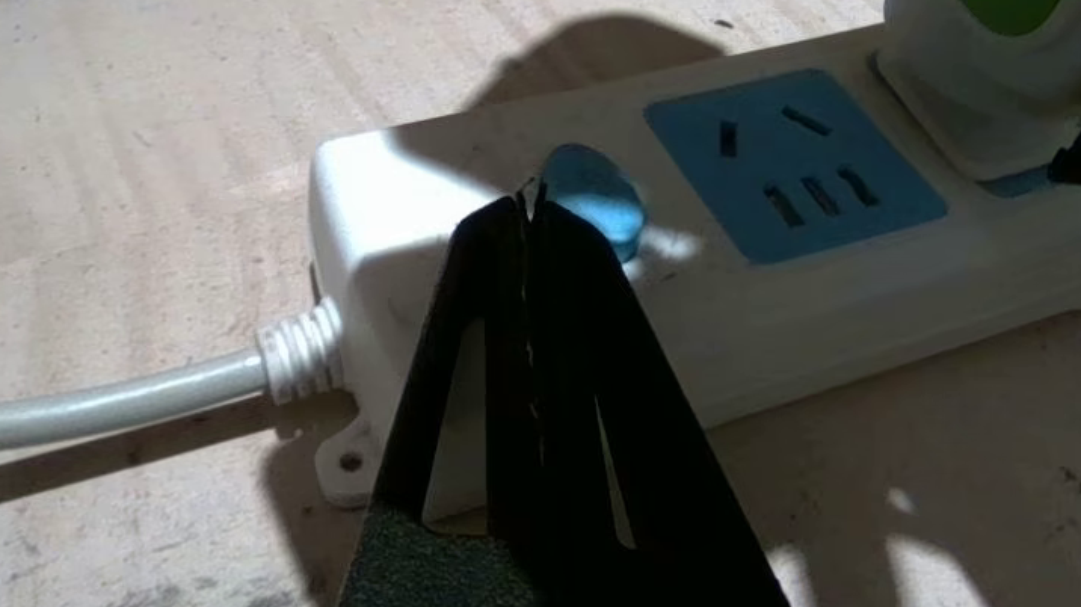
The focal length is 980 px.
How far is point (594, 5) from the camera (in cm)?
20.5
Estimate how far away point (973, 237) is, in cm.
12.9
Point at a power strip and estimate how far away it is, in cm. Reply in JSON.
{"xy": [829, 263], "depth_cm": 12.4}
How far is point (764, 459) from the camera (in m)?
0.143
